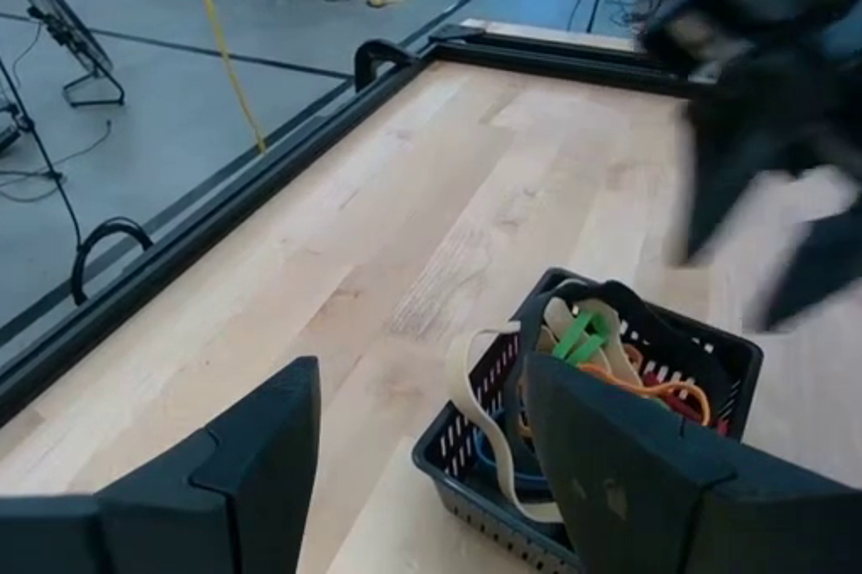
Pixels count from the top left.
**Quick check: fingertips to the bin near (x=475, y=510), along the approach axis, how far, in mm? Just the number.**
87

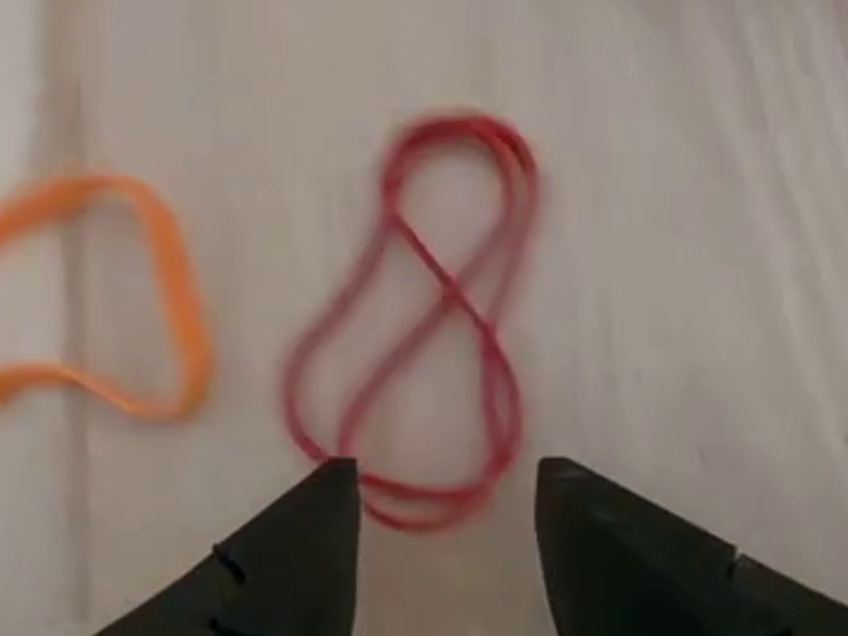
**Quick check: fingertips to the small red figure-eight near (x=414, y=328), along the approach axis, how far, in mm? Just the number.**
32

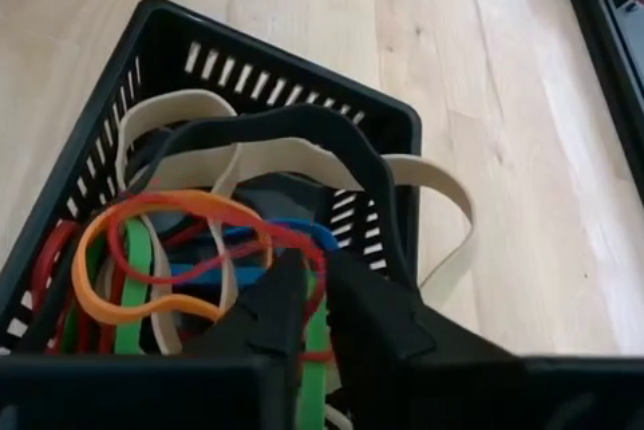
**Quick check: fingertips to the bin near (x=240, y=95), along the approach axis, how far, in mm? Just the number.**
77

